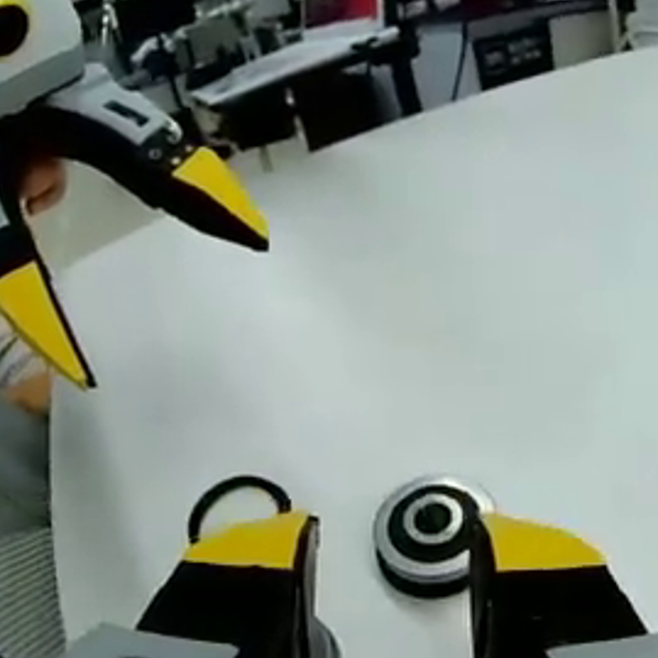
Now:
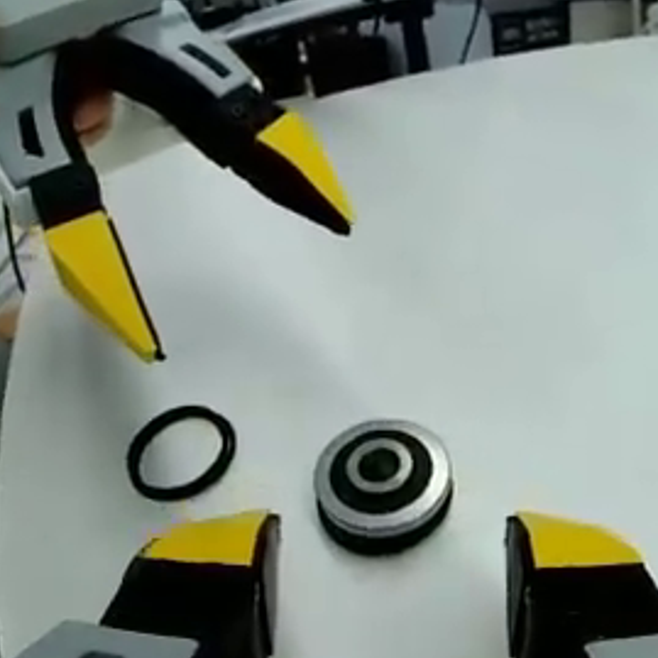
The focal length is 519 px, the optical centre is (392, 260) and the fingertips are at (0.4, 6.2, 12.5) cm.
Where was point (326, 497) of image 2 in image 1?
[385, 548]
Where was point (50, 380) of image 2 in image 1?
[96, 454]
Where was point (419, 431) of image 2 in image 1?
[465, 484]
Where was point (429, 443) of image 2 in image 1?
[477, 495]
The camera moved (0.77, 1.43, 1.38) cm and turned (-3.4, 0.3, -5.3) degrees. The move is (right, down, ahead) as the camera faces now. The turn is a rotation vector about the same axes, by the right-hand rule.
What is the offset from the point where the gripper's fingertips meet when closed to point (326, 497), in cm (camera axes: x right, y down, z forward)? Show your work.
In image 1: (385, 548)
Lens distortion: noticeable, but triangulation still works here
Corrected for the turn = (385, 548) rotated by (3.4, -0.3, 5.3) degrees = (358, 507)
Parallax in x = 358 - 326 = 32 px
Pixels from centre = 358 - 392 = -34 px
Depth = (focal length * move right - pixels from centre * move ahead) / parallax = (519 * 0.77 - (-34) * 1.38) / 32 = (399.63 - (-46.92)) / 32 = 446.55 / 32 = 14.0 cm
Right of the camera ≈ -1.9 cm
Down from the camera ≈ 6.9 cm
Offset = (right, down, depth) - fingertips = (-1.9, 6.9, 14.0) - (0.4, 6.2, 12.5) = (-2.3, 0.7, 1.5) cm
Between the fingers? maybe
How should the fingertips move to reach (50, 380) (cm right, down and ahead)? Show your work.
In image 1: (96, 454)
Lens distortion: too large to triangulate
Estimated depth ≈ 21.6 cm
Right of the camera ≈ -17.3 cm
Down from the camera ≈ 6.0 cm
Offset = (right, down, depth) - fingertips = (-17.3, 6.0, 21.6) - (0.4, 6.2, 12.5) = (-17.7, -0.2, 9.1) cm
Between the fingers? no
